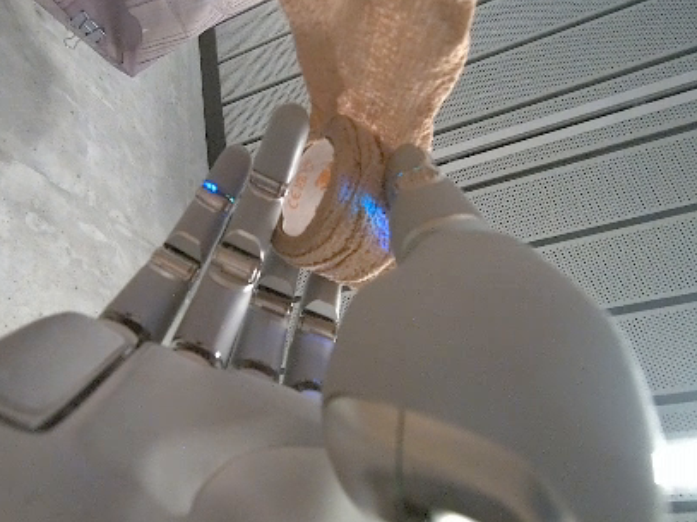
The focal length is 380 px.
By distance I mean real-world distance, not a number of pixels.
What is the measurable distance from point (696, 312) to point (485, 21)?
0.990 m

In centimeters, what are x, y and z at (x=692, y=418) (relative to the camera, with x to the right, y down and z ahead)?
(75.1, 33.2, 100.3)

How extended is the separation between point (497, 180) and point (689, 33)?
609 mm

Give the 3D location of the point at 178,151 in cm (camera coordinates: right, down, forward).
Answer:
(-56.0, -33.4, 118.7)

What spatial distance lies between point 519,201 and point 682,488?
0.710 meters

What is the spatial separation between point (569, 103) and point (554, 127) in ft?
0.259

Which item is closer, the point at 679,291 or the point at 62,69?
the point at 62,69

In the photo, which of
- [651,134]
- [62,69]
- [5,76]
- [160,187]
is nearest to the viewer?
[5,76]

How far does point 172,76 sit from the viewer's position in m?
1.246

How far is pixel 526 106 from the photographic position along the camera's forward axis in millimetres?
1306

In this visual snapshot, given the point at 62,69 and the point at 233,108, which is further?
the point at 233,108

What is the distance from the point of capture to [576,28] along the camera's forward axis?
4.444 feet

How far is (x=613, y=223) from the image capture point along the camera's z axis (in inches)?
45.97

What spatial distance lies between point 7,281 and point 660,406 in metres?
1.361

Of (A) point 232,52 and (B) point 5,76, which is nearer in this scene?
(B) point 5,76

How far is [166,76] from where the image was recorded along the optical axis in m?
1.208

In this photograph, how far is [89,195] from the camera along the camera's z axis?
722 millimetres

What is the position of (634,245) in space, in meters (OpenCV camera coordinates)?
(0.712, -0.031, 1.142)

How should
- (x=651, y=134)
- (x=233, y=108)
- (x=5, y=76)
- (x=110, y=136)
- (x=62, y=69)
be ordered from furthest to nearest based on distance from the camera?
(x=233, y=108) > (x=651, y=134) > (x=110, y=136) > (x=62, y=69) > (x=5, y=76)

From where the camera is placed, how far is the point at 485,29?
1.412m

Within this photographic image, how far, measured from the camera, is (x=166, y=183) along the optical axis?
1.058m

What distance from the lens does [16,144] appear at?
566 millimetres

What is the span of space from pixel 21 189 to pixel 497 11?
4.886ft
